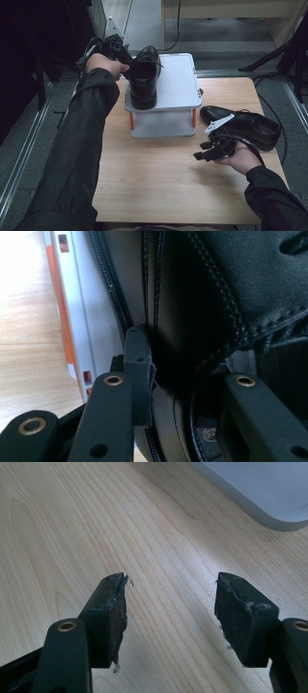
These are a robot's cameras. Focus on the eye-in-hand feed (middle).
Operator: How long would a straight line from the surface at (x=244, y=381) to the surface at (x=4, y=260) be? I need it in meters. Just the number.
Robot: 0.290
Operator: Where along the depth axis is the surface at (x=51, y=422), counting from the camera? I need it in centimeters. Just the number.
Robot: 6.0
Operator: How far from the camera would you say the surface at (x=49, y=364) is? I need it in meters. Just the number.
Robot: 0.300
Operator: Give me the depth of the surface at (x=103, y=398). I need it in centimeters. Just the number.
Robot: 6.8
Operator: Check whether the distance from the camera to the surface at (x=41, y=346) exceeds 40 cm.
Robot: No.
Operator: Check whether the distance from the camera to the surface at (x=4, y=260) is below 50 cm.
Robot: Yes.
